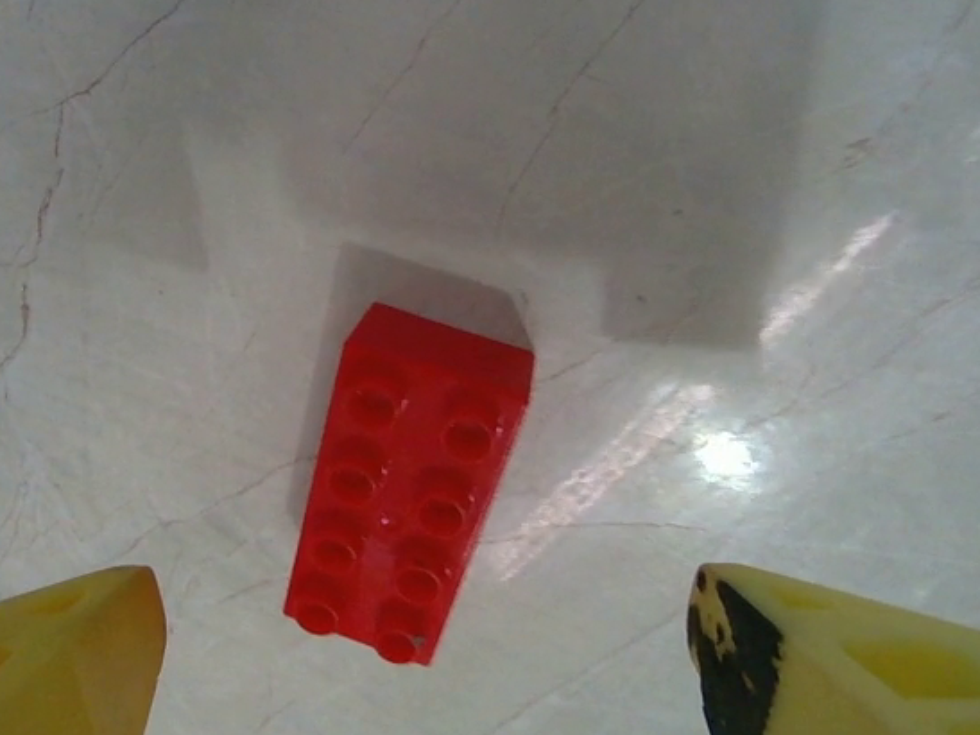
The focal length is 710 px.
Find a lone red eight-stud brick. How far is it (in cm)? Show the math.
Position in the image: (412, 477)
Endpoints: (317, 460), (485, 514)
Size in pixels = √((485 − 317)² + (514 − 460)²) = 176 px
Real size ≈ 3.1 cm
Distance = focal length × real size / size in pixels = 710 × 3.1 / 176 = 12.5 cm
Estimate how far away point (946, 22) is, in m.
0.096
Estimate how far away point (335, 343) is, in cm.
13.5
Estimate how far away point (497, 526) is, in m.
0.143
